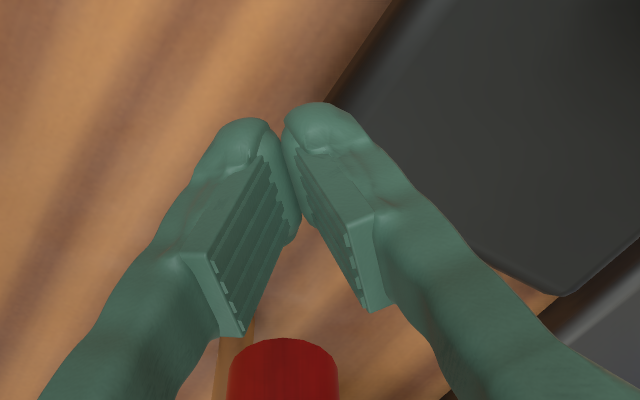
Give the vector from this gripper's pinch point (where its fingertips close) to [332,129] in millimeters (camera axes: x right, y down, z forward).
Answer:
(9, -5, -18)

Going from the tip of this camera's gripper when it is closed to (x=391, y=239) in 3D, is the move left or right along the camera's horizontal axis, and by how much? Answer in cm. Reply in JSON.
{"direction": "right", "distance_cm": 1.8}

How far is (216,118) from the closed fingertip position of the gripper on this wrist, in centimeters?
10.2

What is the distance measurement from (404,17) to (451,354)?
13.0 centimetres

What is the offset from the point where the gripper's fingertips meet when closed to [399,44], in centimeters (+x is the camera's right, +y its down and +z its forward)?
(3.1, -4.0, 4.9)

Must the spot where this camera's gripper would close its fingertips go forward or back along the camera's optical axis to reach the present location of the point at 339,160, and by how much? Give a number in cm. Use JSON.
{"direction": "back", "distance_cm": 2.5}

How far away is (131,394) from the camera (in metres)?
0.085

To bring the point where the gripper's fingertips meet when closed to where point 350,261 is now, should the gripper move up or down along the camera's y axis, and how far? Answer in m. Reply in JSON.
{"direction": "down", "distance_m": 0.019}

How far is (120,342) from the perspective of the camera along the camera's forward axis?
0.290 feet

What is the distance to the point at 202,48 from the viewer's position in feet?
0.696

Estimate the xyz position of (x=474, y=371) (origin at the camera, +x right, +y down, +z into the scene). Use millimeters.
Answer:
(19, 21, 73)

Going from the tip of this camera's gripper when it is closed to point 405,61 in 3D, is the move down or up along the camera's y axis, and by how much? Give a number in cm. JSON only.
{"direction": "up", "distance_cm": 3.5}

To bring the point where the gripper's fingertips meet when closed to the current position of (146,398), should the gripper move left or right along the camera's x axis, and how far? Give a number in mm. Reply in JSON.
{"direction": "left", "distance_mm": 20}

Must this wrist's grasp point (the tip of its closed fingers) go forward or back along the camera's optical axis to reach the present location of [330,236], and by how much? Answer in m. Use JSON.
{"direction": "back", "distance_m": 0.022}

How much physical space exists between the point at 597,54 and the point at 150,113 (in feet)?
0.520

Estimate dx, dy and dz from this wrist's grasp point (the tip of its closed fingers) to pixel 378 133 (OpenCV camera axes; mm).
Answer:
(26, -14, 65)

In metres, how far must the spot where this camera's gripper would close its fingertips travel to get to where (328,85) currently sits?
0.094

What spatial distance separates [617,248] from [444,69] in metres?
0.110

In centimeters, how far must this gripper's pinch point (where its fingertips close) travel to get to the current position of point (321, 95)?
9.5

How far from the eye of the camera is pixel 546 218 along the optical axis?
224 mm
